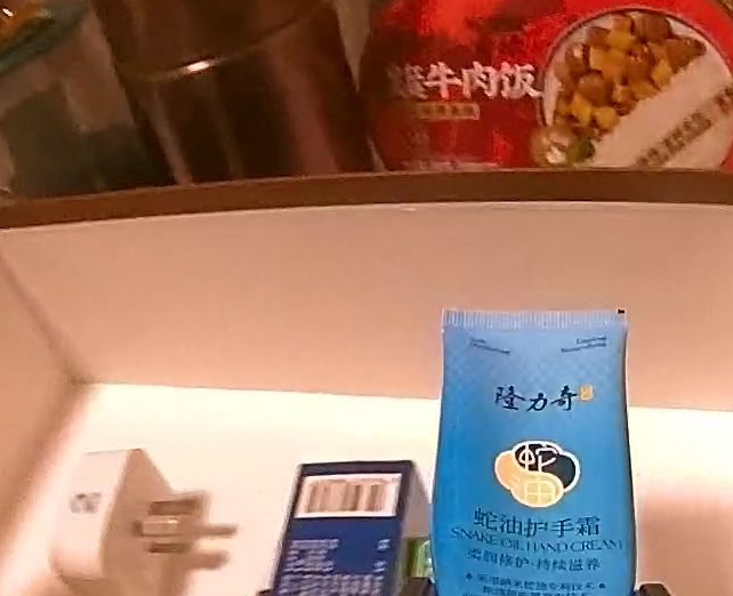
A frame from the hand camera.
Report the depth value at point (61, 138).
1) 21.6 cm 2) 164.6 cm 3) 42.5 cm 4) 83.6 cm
3) 42.5 cm

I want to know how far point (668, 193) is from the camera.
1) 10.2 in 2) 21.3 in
1) 10.2 in

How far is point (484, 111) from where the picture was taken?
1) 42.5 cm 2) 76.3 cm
1) 42.5 cm

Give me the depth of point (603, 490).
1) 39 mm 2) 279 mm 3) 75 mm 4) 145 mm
4) 145 mm

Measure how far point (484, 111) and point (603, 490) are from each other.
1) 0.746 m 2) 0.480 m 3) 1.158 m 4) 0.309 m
4) 0.309 m

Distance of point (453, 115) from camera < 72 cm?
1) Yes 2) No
1) Yes

